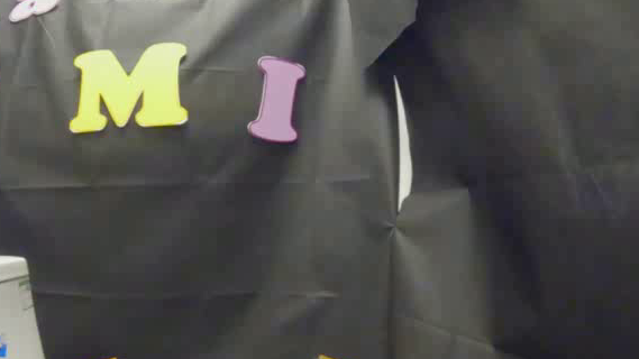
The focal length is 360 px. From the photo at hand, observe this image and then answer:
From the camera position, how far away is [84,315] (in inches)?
36.97

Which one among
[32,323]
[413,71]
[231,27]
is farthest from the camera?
[231,27]

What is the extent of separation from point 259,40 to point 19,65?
0.869 metres

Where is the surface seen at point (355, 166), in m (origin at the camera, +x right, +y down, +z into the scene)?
(0.107, -0.045, 1.066)

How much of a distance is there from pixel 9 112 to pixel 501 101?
1397 millimetres

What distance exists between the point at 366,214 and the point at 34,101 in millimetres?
1161

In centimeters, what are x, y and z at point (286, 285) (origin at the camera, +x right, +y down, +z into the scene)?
(-9.4, 38.1, 109.3)

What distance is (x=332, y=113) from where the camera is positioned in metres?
1.103

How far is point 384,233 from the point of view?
1015mm

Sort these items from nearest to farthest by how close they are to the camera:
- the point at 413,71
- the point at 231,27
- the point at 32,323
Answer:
the point at 32,323 → the point at 413,71 → the point at 231,27

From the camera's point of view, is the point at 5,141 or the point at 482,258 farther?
the point at 5,141

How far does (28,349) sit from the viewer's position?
1.525ft

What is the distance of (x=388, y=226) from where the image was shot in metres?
1.013

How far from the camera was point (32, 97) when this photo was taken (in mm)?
910

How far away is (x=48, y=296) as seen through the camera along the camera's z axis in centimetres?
90.4

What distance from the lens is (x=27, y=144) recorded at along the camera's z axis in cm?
90.1

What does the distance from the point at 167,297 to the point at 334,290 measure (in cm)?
53.2

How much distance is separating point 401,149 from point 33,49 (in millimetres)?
1305

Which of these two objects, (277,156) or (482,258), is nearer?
(482,258)

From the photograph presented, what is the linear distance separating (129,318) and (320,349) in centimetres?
64.8

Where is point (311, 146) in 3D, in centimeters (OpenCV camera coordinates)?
(-2.1, -11.6, 111.1)

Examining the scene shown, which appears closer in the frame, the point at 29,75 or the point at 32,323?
the point at 32,323

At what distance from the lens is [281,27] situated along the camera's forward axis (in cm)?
113.5
